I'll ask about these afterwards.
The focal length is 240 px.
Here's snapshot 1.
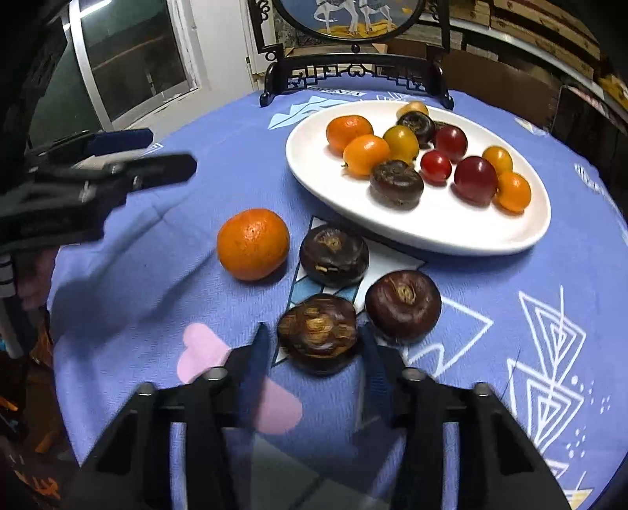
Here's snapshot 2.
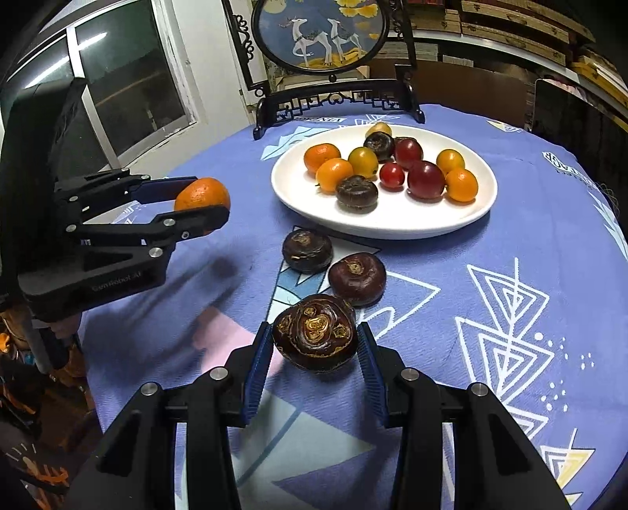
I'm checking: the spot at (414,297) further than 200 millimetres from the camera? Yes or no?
No.
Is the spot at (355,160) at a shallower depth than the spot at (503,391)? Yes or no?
No.
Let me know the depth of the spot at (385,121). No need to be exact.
440 millimetres.
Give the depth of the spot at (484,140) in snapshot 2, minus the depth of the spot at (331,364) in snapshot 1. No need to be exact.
223 millimetres.
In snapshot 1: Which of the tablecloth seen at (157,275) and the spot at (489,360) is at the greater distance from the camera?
The tablecloth seen at (157,275).
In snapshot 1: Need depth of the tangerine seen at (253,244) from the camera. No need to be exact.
127 millimetres.
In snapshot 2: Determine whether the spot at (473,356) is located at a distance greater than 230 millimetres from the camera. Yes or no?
No.
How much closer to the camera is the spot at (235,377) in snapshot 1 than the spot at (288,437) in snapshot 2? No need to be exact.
35 millimetres.
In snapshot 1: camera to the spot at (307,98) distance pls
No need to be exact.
383 millimetres.
